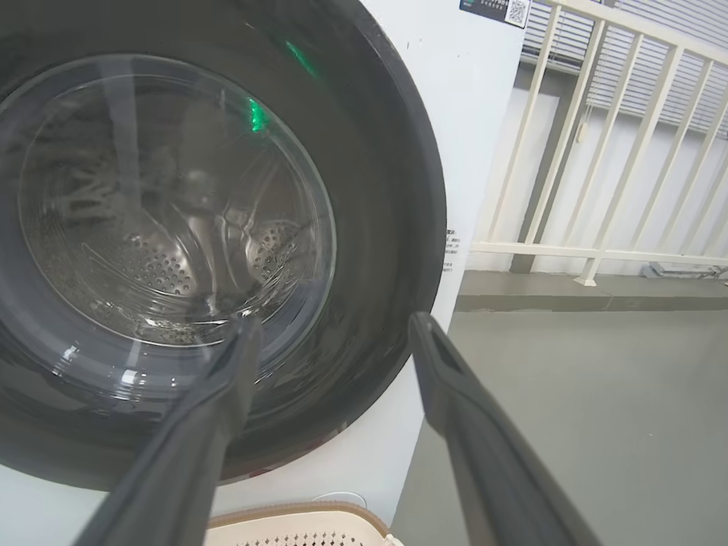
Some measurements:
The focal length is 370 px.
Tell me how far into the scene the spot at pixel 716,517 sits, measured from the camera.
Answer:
Around 27.4 inches.
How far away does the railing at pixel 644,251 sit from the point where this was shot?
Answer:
Around 68.8 inches.
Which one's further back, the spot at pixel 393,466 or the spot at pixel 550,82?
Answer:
The spot at pixel 550,82.
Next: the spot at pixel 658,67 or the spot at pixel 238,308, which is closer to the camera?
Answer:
The spot at pixel 238,308.
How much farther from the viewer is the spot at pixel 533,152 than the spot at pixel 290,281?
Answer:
Around 42.7 inches.
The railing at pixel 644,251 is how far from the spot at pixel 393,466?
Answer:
Around 70.9 inches.
